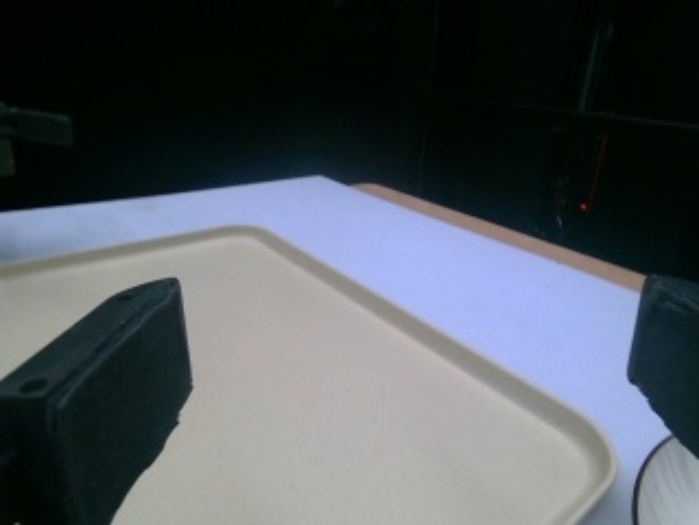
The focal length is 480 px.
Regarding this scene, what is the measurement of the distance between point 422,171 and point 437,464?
1437mm

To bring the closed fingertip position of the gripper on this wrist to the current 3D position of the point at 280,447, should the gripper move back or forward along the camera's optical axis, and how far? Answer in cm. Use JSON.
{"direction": "forward", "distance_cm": 10.7}

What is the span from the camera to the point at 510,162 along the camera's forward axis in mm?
1625

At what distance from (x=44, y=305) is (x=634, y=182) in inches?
72.51

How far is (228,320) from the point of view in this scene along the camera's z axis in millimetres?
322

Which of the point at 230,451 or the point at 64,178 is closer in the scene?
the point at 230,451

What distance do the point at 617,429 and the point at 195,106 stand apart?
2.985ft

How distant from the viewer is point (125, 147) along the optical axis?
86.6 centimetres

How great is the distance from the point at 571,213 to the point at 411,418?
1.957m

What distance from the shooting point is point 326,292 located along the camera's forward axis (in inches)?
14.44

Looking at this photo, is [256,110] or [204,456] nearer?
[204,456]

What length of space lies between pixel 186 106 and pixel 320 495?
88.2 centimetres

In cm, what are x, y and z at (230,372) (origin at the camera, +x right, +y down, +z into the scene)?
(-6.7, 6.2, 27.0)

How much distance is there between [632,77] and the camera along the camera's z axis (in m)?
1.484

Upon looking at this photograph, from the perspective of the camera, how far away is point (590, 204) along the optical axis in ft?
6.217

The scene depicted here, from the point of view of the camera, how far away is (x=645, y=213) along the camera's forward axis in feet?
5.303

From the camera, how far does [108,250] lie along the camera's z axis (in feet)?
1.323

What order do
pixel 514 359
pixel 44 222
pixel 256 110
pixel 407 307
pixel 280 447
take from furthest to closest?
pixel 256 110 → pixel 44 222 → pixel 407 307 → pixel 514 359 → pixel 280 447

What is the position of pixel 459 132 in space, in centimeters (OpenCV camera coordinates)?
(38.2, -44.9, 163.1)

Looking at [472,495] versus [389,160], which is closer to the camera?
[472,495]

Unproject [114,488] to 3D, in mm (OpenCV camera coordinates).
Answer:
(-32, 31, 66)

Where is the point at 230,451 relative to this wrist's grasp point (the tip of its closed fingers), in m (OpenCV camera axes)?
(-0.066, 0.079, 0.104)

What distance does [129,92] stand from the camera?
0.849 metres

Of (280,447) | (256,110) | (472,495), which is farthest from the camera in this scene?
(256,110)

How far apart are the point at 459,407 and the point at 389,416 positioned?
0.038 metres

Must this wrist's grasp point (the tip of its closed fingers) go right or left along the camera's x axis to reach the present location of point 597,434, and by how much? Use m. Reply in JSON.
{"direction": "right", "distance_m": 0.104}

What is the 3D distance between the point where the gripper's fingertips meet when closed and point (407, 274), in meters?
0.300
